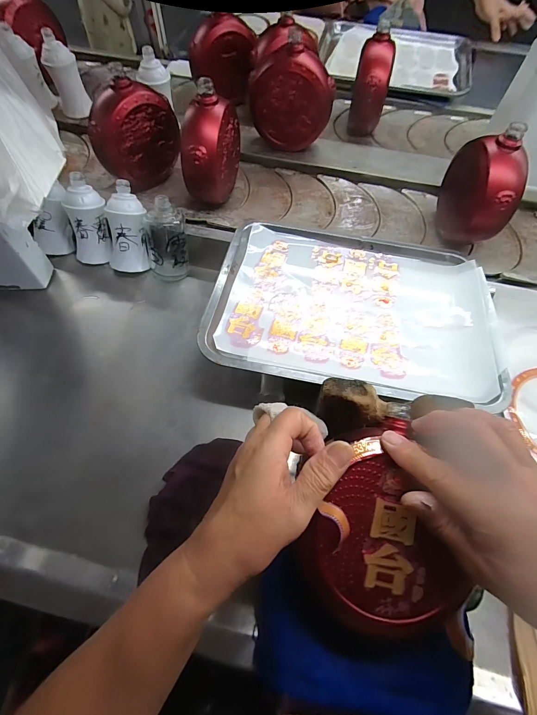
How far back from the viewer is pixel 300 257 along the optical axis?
1.557 feet

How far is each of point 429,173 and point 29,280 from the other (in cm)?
67.9

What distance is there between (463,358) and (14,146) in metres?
0.514

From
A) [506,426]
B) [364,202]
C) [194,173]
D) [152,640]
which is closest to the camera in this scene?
[152,640]

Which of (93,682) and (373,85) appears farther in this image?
(373,85)

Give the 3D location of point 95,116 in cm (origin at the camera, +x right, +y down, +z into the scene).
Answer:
(-25.3, -35.2, 48.4)

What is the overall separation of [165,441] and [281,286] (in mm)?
243

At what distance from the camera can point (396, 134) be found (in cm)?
70.6

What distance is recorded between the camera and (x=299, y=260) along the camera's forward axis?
47.3 cm

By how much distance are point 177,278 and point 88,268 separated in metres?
0.146

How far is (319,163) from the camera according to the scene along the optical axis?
0.617 m

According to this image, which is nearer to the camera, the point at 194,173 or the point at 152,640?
the point at 152,640

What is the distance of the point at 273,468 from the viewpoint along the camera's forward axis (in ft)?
0.720

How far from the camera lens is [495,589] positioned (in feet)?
0.633

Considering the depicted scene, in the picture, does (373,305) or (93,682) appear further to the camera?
(373,305)

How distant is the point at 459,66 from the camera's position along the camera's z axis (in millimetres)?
765

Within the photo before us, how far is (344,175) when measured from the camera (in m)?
0.603

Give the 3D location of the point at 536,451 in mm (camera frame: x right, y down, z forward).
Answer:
(305, 107, 377)

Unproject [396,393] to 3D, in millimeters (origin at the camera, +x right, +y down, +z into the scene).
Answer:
(133, 37, 343)

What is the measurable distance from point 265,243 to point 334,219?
15.6cm

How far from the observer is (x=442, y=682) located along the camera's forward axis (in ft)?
0.778

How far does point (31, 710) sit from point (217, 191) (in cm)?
56.5

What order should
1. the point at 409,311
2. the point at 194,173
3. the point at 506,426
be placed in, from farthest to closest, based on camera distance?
the point at 194,173 → the point at 409,311 → the point at 506,426
